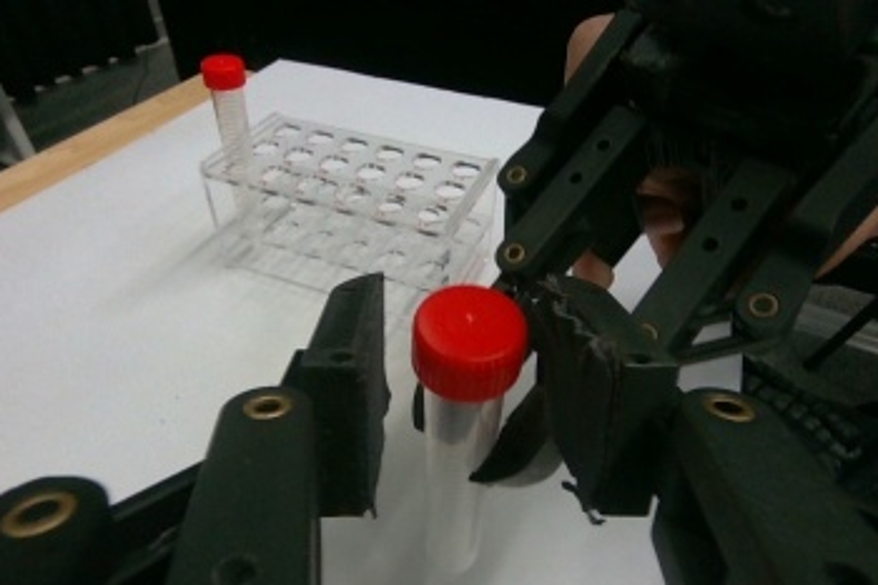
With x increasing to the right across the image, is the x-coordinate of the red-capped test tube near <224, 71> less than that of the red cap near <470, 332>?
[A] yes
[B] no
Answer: A
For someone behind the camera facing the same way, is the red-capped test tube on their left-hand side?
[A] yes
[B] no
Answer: A
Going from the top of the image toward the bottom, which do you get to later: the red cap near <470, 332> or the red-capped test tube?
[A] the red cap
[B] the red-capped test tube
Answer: A
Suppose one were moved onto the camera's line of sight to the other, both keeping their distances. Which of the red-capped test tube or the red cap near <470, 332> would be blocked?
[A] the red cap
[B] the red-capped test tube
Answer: B
